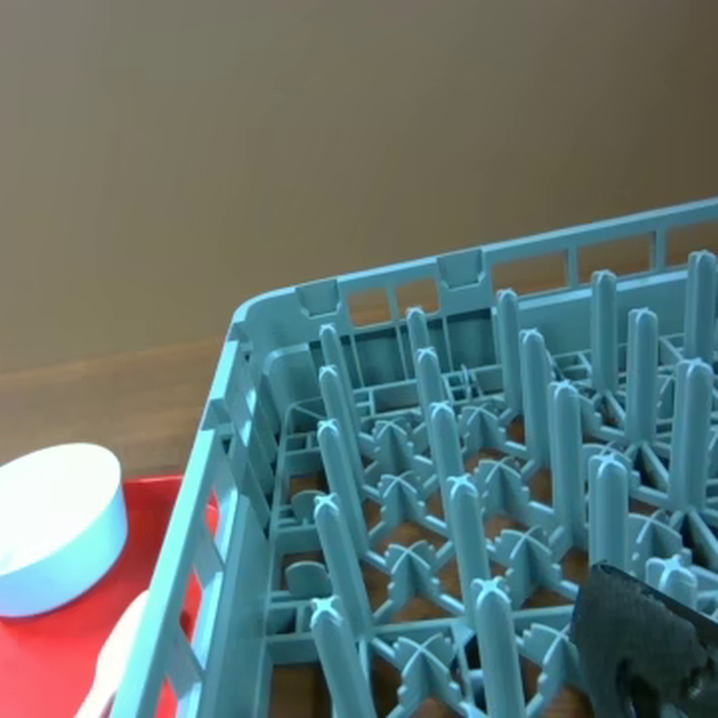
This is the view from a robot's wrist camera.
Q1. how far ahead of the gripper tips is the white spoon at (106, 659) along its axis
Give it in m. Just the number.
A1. 0.155

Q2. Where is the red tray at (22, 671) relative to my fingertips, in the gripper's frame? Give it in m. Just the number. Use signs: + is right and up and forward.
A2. (-0.132, -0.225, 0.170)

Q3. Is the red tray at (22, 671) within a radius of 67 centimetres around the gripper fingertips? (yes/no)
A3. yes

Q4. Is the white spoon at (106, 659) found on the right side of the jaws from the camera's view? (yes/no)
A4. no

